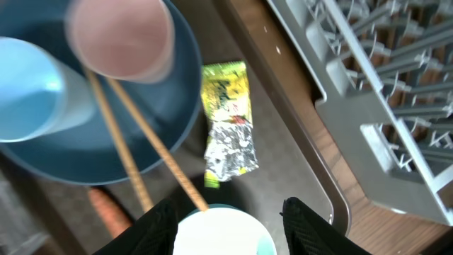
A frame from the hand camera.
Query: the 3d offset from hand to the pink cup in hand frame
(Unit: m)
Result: left by 0.083, up by 0.063, forward by 0.122
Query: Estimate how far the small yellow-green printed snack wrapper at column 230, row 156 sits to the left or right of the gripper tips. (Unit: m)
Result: right by 0.003
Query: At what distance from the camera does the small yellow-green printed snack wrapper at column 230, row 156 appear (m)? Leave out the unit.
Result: 0.249
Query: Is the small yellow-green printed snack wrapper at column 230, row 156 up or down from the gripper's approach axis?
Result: down
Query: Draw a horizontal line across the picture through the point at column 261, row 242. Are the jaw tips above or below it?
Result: above
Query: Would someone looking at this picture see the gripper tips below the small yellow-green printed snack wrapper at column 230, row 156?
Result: yes
